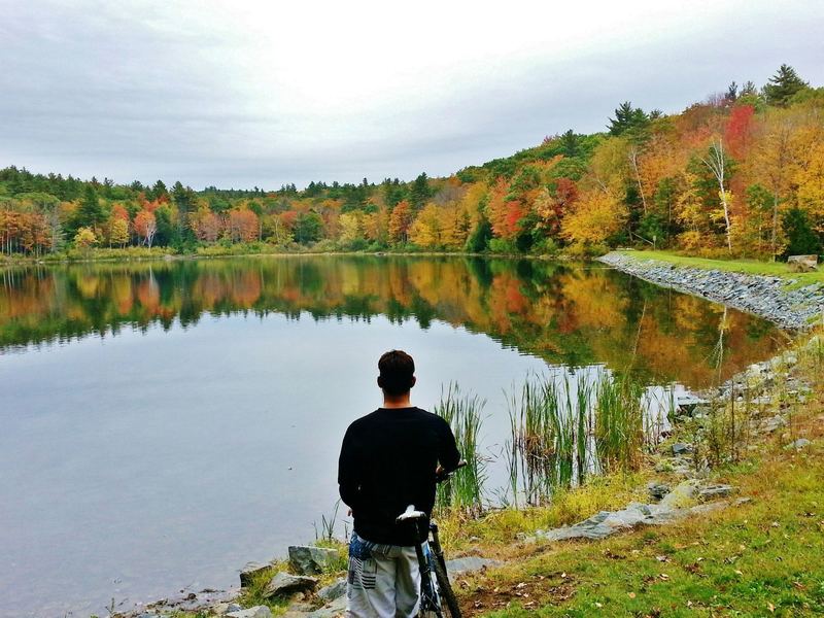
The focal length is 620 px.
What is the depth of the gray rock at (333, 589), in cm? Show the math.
Edges: (317, 597), (346, 580)
Actual size ≈ 37.4 cm
Apparent size = √((346 − 317)² + (597 − 580)²) = 34 px
Depth = focal length × actual size / apparent size = 620 × 37.4 / 34 = 682.0 cm
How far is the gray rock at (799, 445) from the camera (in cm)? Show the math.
Edges: (786, 449), (807, 439)
Actual size ≈ 31.8 cm
Apparent size = √((807 − 786)² + (449 − 439)²) = 23 px
Depth = focal length × actual size / apparent size = 620 × 31.8 / 23 = 857.2 cm
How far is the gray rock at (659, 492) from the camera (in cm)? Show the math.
Edges: (648, 491), (670, 491)
Actual size ≈ 31.8 cm
Apparent size = 670 − 648 = 22 px
Depth = focal length × actual size / apparent size = 620 × 31.8 / 22 = 896.2 cm
